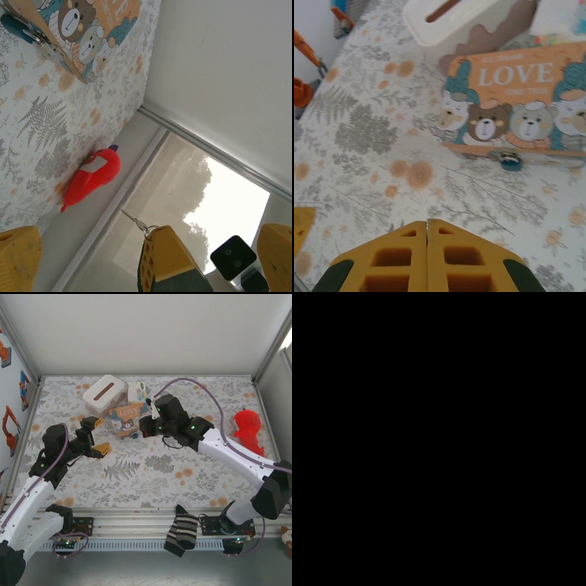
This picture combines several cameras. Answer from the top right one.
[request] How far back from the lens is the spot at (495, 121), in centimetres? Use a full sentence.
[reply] The camera sees the spot at (495, 121) at a depth of 28.1 centimetres.
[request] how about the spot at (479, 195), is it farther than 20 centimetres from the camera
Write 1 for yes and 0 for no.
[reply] 1
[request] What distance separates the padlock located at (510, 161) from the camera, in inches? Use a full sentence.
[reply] The distance between the lens and the padlock located at (510, 161) is 11.8 inches.
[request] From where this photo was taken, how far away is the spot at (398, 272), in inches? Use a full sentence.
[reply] The depth of the spot at (398, 272) is 2.3 inches.
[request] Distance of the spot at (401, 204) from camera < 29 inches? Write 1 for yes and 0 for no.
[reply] 1
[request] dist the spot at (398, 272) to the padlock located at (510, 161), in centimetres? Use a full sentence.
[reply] The 3D distance between the spot at (398, 272) and the padlock located at (510, 161) comes to 26.0 centimetres.
